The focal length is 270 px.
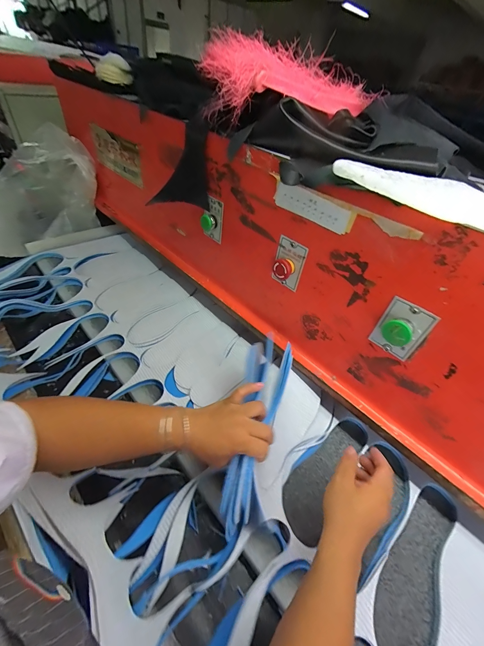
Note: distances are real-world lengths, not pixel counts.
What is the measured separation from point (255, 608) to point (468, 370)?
0.406m

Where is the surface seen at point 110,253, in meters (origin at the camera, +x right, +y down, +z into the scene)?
(-0.414, -0.216, 0.851)

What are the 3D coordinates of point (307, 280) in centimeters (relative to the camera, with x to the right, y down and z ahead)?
(11.8, -7.6, 48.5)

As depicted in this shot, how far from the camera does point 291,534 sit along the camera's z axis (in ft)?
1.293

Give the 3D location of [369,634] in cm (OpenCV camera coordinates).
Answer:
(16.1, 39.1, 34.2)

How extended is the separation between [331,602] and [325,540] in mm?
51

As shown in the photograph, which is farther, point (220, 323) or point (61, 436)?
point (220, 323)

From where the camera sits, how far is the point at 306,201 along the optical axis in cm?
41.8

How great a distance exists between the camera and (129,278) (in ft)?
2.585

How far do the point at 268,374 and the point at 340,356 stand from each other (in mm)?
139

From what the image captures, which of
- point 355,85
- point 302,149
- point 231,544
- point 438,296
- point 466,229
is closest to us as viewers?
point 466,229

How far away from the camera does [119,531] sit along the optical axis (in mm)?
404

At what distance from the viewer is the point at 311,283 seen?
0.483 meters

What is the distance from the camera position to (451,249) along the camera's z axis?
31.5 cm

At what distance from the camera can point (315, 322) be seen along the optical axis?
1.676 ft

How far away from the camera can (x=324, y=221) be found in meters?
0.412

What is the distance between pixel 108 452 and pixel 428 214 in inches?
19.10

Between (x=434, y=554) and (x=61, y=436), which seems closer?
(x=61, y=436)

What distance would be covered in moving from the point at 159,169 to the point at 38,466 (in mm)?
650

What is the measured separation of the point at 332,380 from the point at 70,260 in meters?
0.765

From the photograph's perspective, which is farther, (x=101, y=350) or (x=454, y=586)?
(x=101, y=350)

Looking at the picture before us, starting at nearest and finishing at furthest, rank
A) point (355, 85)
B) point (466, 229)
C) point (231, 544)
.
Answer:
point (466, 229), point (231, 544), point (355, 85)

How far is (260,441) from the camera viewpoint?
14.77 inches
